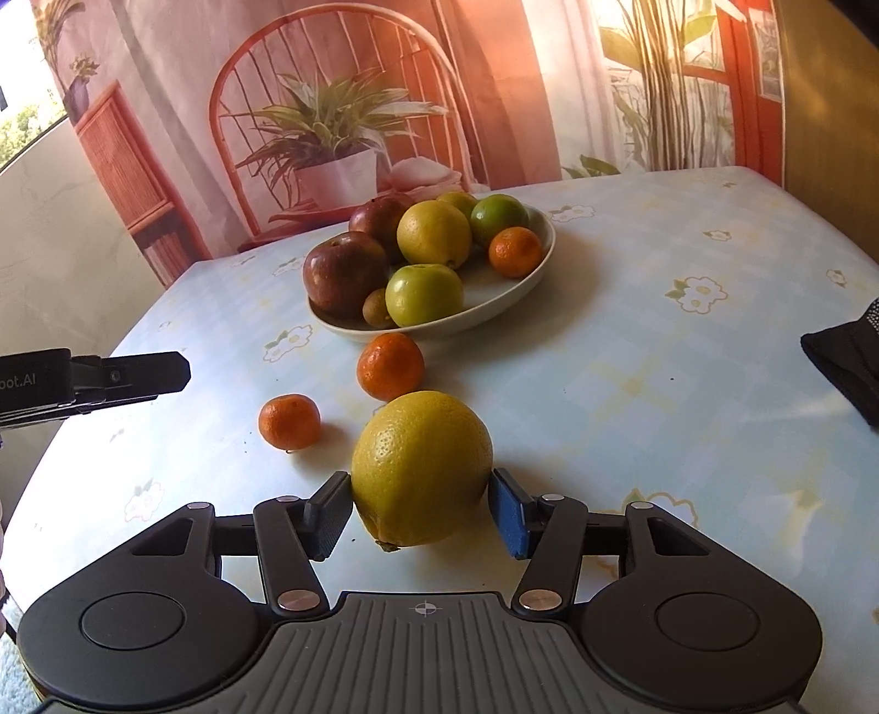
Relative to the yellow lemon near (422,457), the plate near (489,306) is, in the camera's directions, 4.0 centimetres right, 6.8 centimetres up and 11.4 centimetres forward.
The yellow lemon is the target; the vertical direction the green apple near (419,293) needs to travel in the image is down.
the depth move for the green apple to reach the yellow lemon, relative to the camera, is closer
